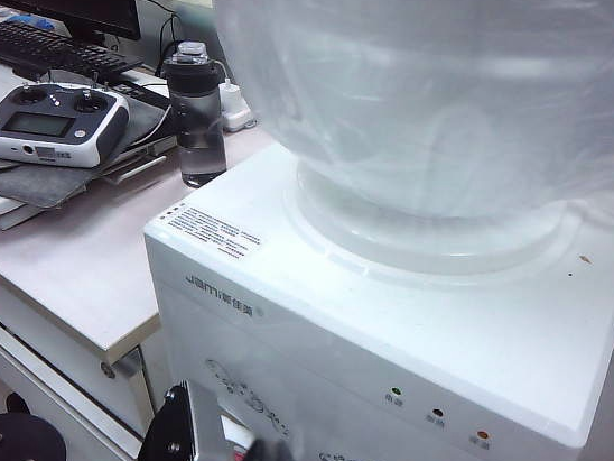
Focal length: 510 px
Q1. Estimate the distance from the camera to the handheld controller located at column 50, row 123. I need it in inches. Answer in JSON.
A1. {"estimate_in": 27.6}

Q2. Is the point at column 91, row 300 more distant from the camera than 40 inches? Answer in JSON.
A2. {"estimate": false}

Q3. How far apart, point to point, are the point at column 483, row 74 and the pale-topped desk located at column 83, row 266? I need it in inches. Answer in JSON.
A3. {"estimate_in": 22.1}

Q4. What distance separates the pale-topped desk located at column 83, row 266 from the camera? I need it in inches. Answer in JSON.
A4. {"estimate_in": 25.1}

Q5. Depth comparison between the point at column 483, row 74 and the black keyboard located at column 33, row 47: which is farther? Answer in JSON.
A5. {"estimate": "black keyboard located at column 33, row 47"}

